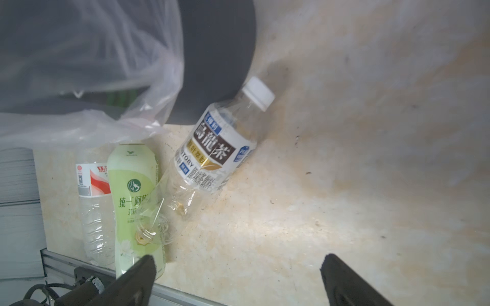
Along where the gripper points, the separation between its tips and the bottle at (215, 153) is 0.08 m.
